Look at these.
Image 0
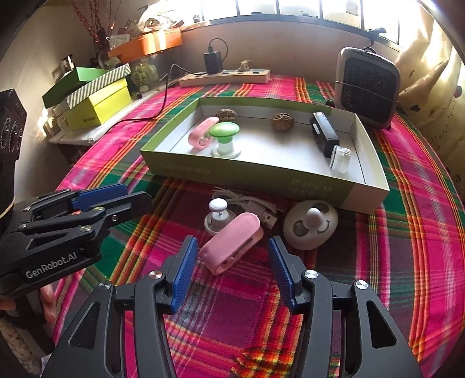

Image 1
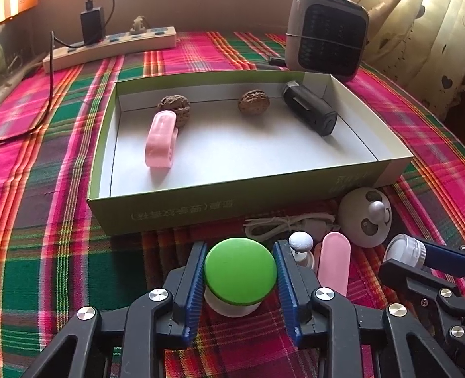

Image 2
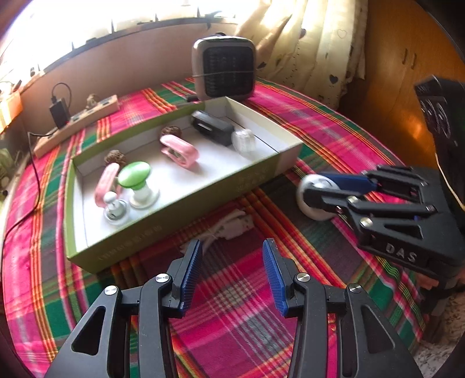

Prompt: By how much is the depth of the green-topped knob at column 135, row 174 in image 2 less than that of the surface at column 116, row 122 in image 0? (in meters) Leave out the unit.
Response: 0.221

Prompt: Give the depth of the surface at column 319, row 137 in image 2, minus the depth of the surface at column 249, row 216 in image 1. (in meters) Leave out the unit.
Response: 0.094

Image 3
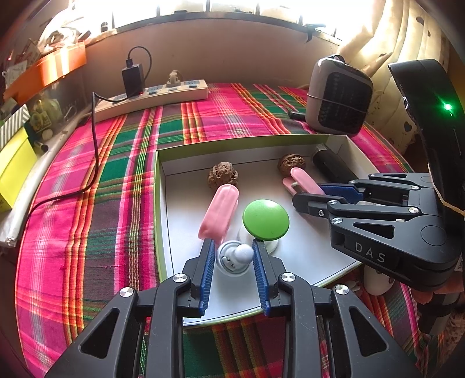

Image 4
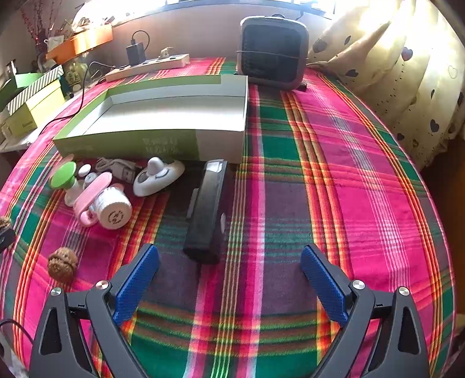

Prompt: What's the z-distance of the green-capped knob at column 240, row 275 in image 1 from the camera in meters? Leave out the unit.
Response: 0.101

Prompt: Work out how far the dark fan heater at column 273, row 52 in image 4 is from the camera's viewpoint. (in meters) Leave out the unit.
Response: 0.234

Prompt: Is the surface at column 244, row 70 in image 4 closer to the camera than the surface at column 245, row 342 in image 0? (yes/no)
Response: no

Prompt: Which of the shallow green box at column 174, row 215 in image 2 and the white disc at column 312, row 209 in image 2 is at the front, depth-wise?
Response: shallow green box

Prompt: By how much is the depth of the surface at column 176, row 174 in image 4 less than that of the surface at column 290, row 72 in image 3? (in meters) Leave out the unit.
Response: 0.308

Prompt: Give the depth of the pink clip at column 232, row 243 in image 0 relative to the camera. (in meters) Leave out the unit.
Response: 0.111

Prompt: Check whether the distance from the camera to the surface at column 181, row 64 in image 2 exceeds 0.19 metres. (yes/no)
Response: yes

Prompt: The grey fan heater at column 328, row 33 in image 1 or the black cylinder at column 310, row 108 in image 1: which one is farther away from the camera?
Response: grey fan heater

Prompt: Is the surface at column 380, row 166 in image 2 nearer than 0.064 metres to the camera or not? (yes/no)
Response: no

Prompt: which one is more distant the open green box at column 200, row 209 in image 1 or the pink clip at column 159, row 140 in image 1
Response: pink clip

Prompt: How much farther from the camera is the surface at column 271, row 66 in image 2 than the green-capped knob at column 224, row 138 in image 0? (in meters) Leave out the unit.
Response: 0.348

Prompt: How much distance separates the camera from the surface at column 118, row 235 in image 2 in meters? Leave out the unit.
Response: 0.104

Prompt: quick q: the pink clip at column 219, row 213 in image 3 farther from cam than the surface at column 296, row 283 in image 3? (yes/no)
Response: yes

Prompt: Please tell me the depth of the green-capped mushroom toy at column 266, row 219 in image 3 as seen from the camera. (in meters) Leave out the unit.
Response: 0.120

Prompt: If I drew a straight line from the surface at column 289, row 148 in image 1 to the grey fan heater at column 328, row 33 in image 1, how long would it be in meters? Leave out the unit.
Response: 0.200

